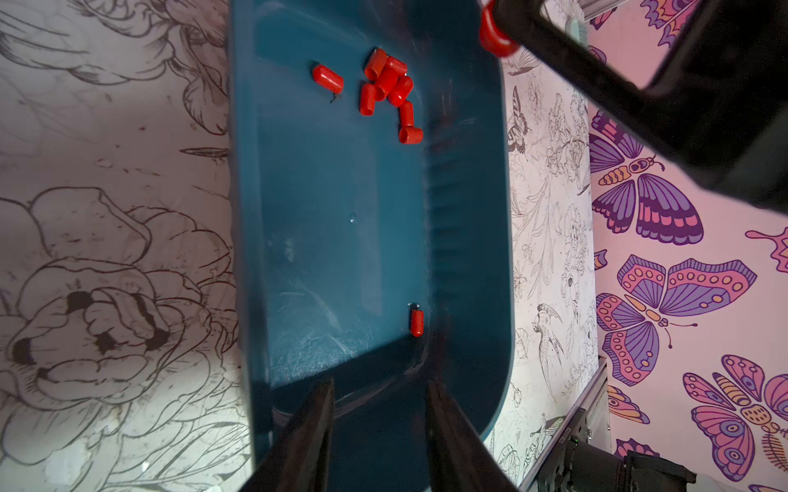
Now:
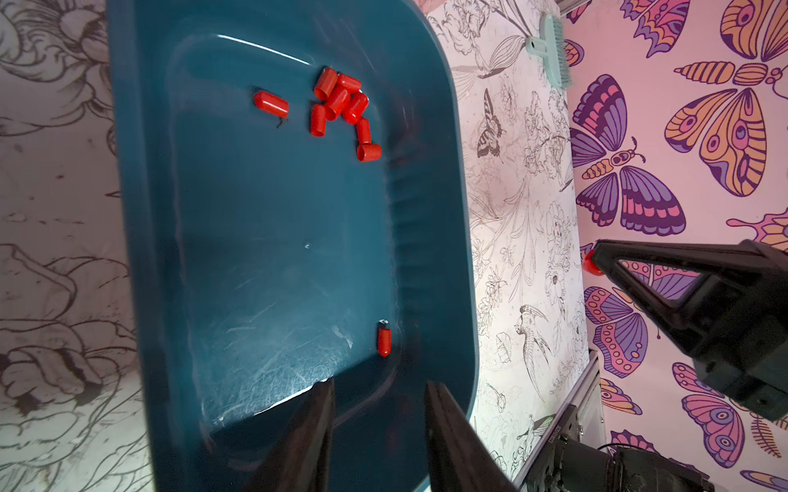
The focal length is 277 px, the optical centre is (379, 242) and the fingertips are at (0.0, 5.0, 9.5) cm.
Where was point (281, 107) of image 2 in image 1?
[337, 83]
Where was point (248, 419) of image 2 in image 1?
[294, 383]
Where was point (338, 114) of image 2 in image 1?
[385, 95]
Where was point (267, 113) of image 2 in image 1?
[323, 88]
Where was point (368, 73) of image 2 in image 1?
[415, 57]
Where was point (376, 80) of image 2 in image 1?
[421, 65]
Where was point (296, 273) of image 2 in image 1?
[340, 244]
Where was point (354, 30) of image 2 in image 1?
[405, 13]
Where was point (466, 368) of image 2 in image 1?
[501, 356]
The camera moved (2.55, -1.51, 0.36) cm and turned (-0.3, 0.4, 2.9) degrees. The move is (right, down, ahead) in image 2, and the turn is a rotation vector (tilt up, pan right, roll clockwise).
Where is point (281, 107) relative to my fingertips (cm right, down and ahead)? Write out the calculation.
Same point in image 1: (337, 83)
Lens distortion: small
Without the rotation = (337, 83) rotated by (0.3, -0.4, -2.9) degrees = (327, 83)
Shift in x = 327 - 281 = 46 px
Pixels from centre = 327 - 379 = -52 px
Depth = (focal length * move right - pixels from centre * move ahead) / shift = (277 * 2.55 - (-52) * 0.36) / 46 = (706.35 - (-18.72)) / 46 = 725.07 / 46 = 15.8 cm
Right of the camera ~ -5.6 cm
Down from the camera ~ -7.2 cm
Offset = (right, down, depth) - fingertips = (-5.6, -7.2, 15.8) - (0.0, 5.0, 9.5) = (-5.6, -12.2, 6.3) cm
Would the fingertips close on that exact spot? no
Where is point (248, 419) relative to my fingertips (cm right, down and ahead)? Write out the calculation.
Same point in image 1: (294, 383)
Lens distortion: small
Without the rotation = (294, 383) rotated by (0.3, -0.4, -2.9) degrees = (299, 386)
Shift in x = 299 - 248 = 51 px
Pixels from centre = 299 - 379 = -80 px
Depth = (focal length * move right - pixels from centre * move ahead) / shift = (277 * 2.55 - (-80) * 0.36) / 51 = (706.35 - (-28.8)) / 51 = 735.15 / 51 = 14.4 cm
Right of the camera ~ -6.8 cm
Down from the camera ~ 8.7 cm
Offset = (right, down, depth) - fingertips = (-6.8, 8.7, 14.4) - (0.0, 5.0, 9.5) = (-6.8, 3.7, 4.9) cm
Would the fingertips close on that exact spot? no
